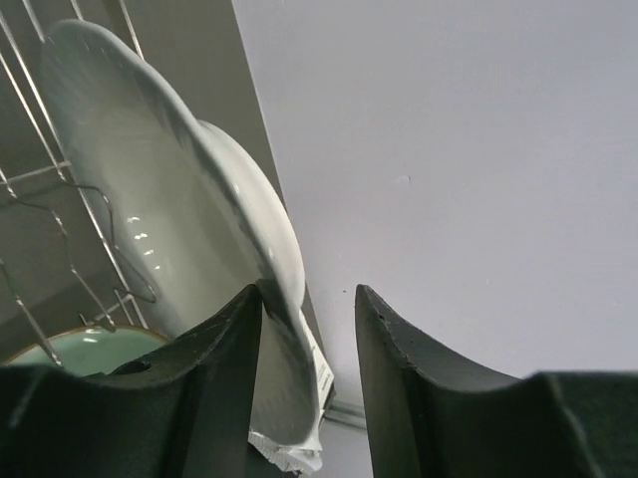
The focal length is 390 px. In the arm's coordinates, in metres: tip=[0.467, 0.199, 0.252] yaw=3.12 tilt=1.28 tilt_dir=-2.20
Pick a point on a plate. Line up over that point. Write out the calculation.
Plate: at (166, 179)
Going straight down, the gripper lands at: (4, 275)
Error right in the picture ≈ -0.007 m, ignoring height (the point only appears right of the landing spot because of the viewpoint)
Error up in the picture ≈ 0.049 m
Picture right, in the arm's axes = (cos(yaw), sin(yaw)) = (cos(3.12), sin(3.12)) = (-1.000, 0.022)
Picture up, in the arm's axes = (-sin(yaw), cos(yaw)) = (-0.022, -1.000)
Move = error right · picture right + error up · picture up = -0.007 · (-1.000, 0.022) + 0.049 · (-0.022, -1.000) = (0.006, -0.049) m
Goal = tip + move = (0.467, 0.199) + (0.006, -0.049) = (0.473, 0.150) m
Distance to move = √(0.006² + (-0.049)²) = 0.049 m
Lined up to begin with (within 0.02 m)? 0.049 ≥ 0.02, so no
